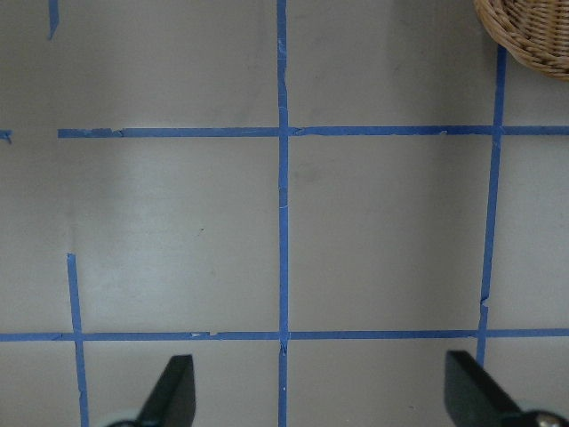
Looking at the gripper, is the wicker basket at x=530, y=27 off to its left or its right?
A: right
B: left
A
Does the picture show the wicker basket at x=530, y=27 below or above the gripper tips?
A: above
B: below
A
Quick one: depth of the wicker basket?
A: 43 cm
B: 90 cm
A
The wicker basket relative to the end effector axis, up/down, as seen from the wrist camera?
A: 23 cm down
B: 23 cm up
B
